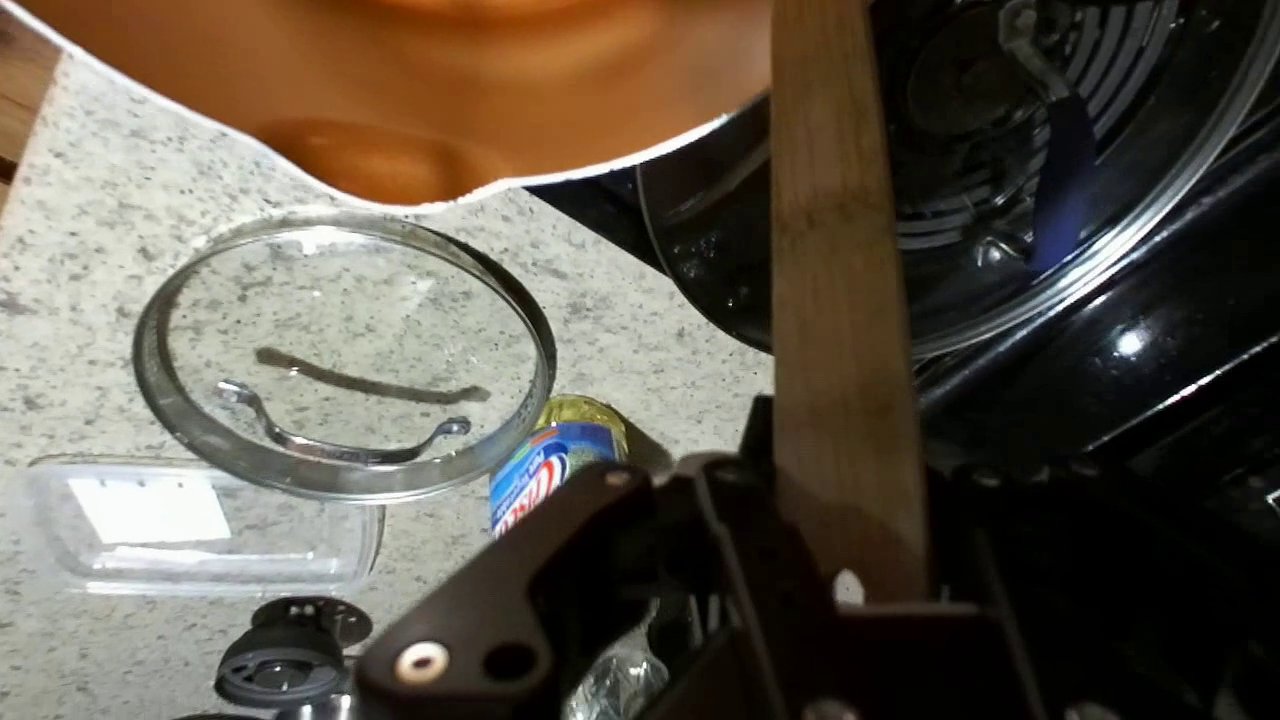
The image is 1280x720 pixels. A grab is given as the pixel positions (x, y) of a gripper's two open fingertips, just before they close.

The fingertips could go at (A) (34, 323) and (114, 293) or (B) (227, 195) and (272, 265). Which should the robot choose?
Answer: B

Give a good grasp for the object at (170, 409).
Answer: [[121, 331], [184, 341]]

